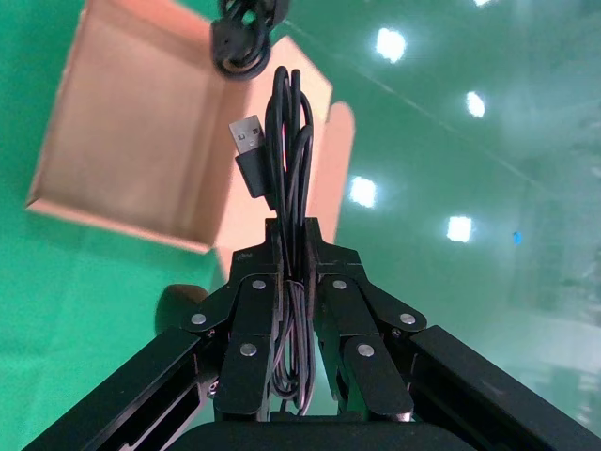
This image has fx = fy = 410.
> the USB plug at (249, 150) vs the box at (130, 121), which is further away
The box.
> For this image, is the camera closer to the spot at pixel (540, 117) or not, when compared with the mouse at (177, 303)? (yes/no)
No.
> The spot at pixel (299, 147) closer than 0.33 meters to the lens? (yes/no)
Yes.
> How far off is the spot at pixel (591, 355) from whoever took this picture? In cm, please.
128.8 centimeters.
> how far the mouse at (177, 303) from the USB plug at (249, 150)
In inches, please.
14.1 inches.
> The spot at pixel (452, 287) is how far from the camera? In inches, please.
32.3 inches.
